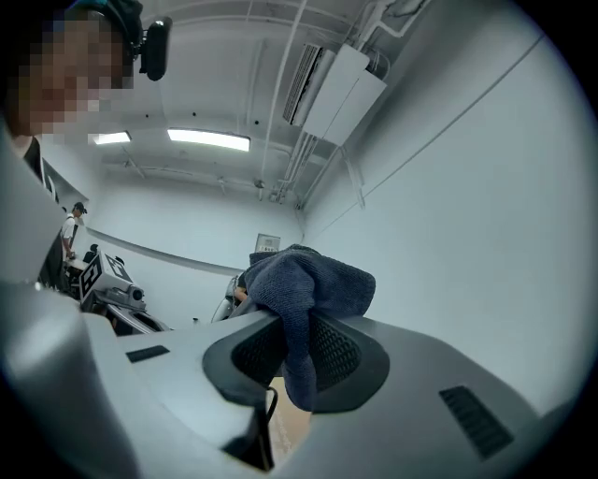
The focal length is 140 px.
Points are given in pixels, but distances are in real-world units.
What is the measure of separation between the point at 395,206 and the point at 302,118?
132.5cm

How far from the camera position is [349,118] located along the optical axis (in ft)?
3.770

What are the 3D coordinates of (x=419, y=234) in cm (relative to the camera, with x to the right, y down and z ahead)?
(72.9, -1.9, 68.9)

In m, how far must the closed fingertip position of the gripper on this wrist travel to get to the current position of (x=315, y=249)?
2.134

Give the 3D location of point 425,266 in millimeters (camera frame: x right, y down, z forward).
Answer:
(708, 158, 611)

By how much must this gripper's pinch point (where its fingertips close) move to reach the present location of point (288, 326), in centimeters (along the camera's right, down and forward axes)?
(0.1, 0.8, -1.9)

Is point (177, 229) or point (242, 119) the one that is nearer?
point (242, 119)

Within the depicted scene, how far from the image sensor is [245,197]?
2.903 metres

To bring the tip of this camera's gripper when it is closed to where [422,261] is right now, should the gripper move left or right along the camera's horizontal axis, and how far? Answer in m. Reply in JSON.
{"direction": "right", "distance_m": 0.714}

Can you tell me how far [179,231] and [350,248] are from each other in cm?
303.5

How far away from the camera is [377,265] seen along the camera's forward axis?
3.203 ft

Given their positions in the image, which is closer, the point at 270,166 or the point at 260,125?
the point at 260,125

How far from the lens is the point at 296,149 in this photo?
1871mm

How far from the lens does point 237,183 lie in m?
2.530

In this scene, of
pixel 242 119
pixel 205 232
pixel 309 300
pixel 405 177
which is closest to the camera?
pixel 309 300

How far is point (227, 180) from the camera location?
2.443 m

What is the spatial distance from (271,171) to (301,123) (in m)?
1.289

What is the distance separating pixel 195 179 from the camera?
250.8cm

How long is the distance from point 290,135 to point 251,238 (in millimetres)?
1960

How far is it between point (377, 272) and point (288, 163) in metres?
2.212

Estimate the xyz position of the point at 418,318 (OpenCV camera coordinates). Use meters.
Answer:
(0.656, 0.439, 0.561)

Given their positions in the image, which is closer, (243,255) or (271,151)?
(271,151)

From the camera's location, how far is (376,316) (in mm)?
852

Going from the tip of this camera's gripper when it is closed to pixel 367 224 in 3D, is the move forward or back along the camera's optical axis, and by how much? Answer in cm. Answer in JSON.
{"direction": "forward", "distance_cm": 107.3}

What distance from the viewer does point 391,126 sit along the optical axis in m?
0.966

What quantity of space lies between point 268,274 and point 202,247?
2.919 meters

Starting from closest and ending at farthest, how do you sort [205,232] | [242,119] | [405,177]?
[405,177] < [242,119] < [205,232]
